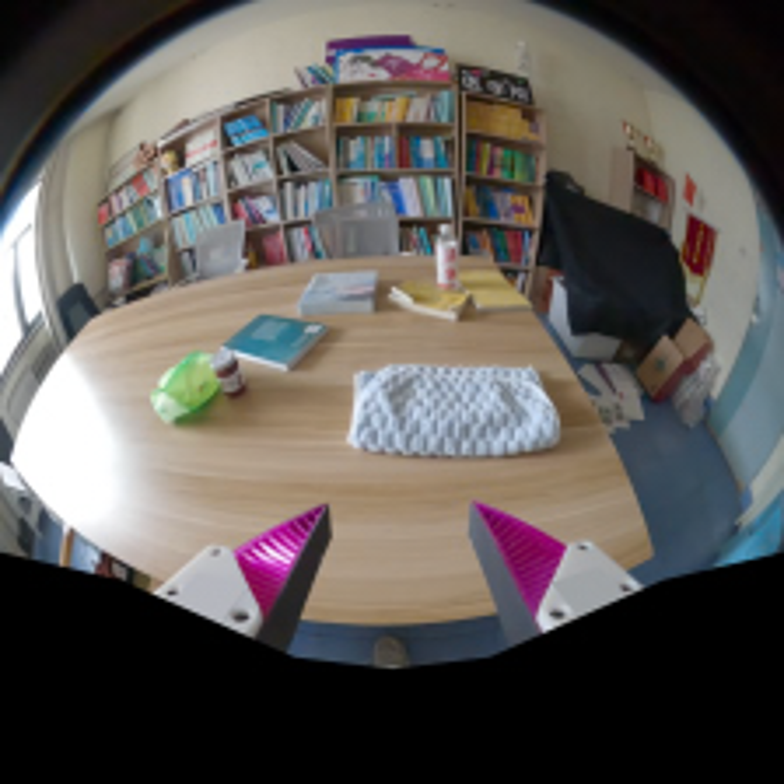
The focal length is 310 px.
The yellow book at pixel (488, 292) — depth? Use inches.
Around 34.8 inches.
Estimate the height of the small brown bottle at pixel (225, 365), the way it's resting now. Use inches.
It's 3.7 inches tall.
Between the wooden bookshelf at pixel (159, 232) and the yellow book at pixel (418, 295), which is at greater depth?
I think the wooden bookshelf.
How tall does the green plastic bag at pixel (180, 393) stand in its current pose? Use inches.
Its top is 3.4 inches up.
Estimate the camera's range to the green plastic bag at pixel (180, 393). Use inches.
It's roughly 20.8 inches from the lens.
